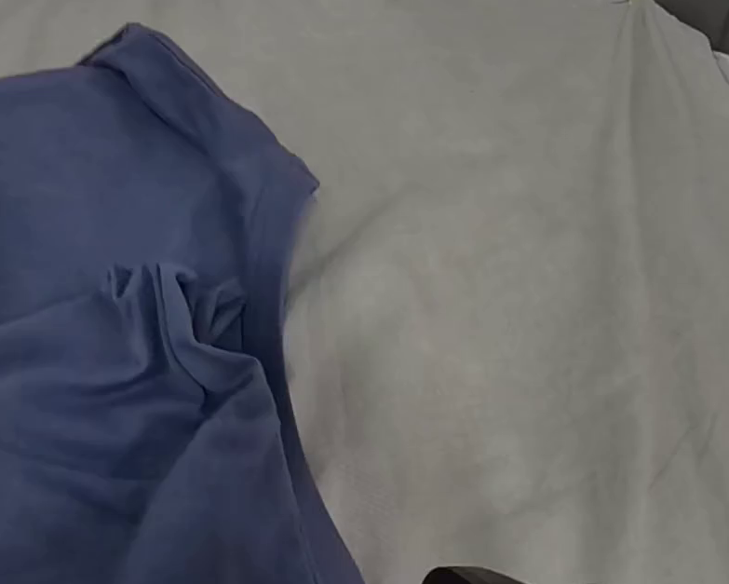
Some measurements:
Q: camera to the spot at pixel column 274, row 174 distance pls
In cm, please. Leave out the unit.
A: 21.3
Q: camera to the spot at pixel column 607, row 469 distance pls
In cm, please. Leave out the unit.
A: 18.3
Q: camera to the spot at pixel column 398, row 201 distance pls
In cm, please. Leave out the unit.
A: 25.4
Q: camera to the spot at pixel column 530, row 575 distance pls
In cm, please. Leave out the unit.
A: 15.7
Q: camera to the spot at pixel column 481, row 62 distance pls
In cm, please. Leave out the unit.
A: 35.7
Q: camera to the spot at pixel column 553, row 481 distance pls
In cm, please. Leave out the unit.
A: 17.8
